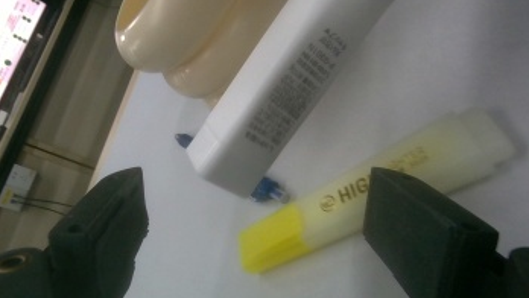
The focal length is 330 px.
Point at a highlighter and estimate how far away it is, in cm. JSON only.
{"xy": [450, 154], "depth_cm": 11.3}
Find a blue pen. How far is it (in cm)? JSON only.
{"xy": [269, 192], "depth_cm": 18.3}
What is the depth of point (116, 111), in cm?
161.8
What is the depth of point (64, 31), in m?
1.499
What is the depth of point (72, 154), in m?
1.481
